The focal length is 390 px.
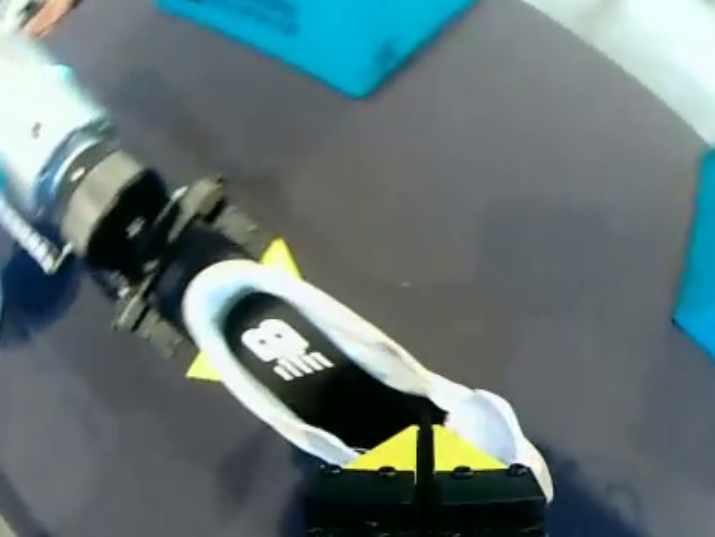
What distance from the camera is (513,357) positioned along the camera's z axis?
12.09 inches

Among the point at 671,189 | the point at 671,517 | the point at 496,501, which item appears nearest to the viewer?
the point at 496,501

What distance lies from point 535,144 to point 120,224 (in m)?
0.381

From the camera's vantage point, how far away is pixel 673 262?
33.8 cm

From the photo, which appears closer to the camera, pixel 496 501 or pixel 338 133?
pixel 496 501

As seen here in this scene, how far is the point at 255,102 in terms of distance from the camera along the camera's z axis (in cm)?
36.6

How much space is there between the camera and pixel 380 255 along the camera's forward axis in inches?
12.89

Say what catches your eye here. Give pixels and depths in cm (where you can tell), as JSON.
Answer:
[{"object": "dark insole", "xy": [312, 375], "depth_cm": 25.6}, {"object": "white tongue", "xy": [494, 427]}]

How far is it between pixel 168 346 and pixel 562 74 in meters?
0.514

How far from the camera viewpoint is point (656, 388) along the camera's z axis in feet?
0.982

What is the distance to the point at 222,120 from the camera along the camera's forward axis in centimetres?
36.0

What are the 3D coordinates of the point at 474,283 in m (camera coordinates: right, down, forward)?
(0.100, 0.012, 0.324)

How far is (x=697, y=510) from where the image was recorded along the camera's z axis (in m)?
0.256

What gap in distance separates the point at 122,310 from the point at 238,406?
119mm

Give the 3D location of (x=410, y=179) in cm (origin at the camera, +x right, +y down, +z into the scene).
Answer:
(4.7, -8.1, 34.7)

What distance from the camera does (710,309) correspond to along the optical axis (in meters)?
0.263

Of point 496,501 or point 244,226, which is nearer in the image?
point 496,501

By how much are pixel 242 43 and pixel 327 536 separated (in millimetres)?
473
